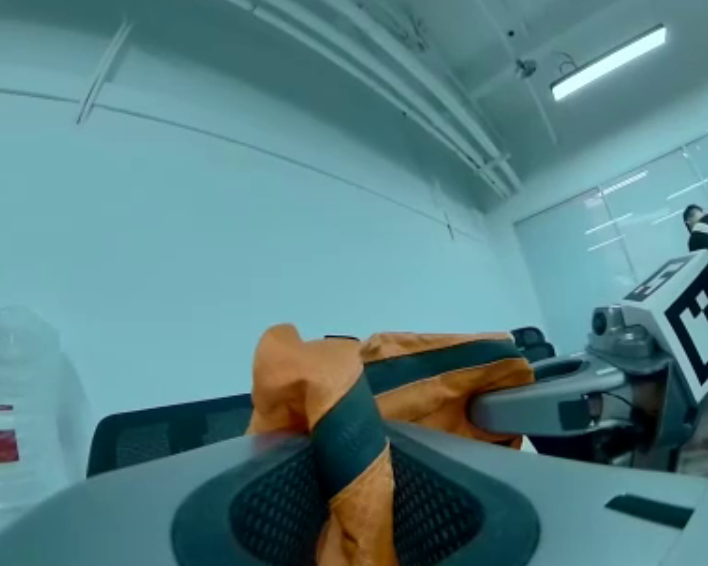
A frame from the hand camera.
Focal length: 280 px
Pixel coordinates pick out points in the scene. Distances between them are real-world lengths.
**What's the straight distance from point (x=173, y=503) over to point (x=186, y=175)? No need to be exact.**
About 113 cm

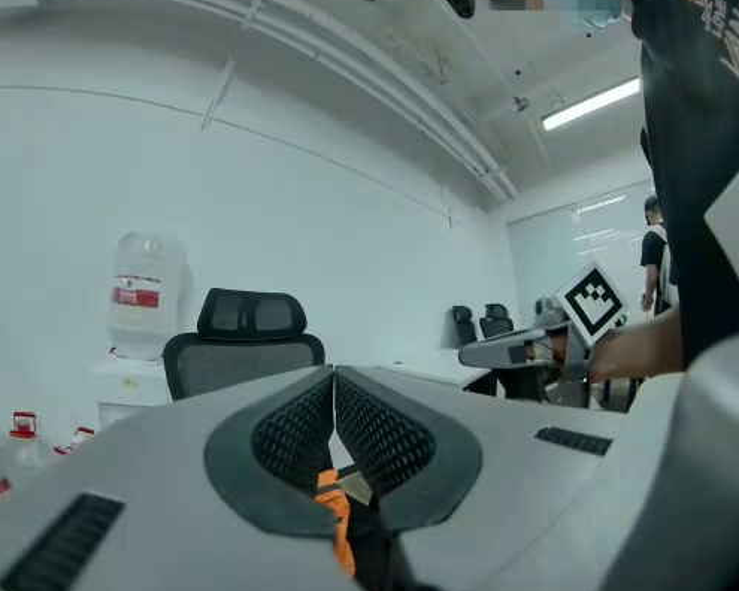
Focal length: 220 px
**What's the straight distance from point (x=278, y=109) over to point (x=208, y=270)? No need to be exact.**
About 123 cm

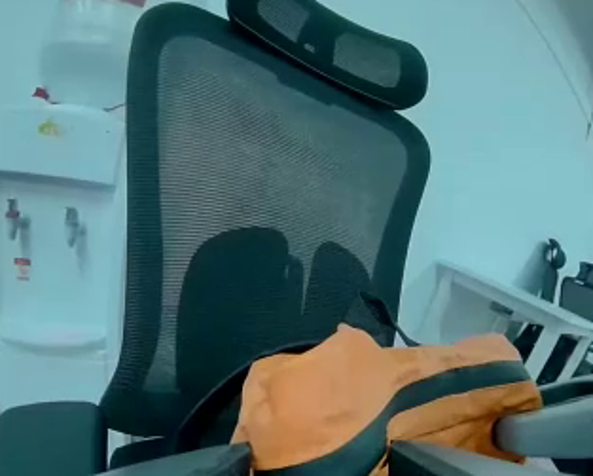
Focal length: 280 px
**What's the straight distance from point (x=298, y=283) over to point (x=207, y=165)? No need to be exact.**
About 20 cm

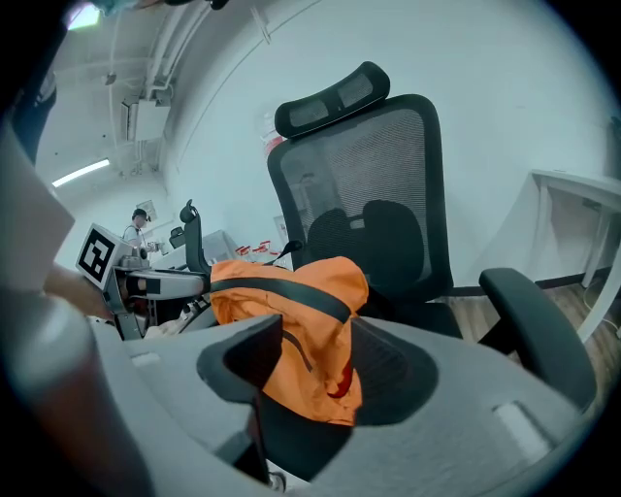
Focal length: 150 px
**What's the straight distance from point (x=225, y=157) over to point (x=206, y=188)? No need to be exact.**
About 71 cm

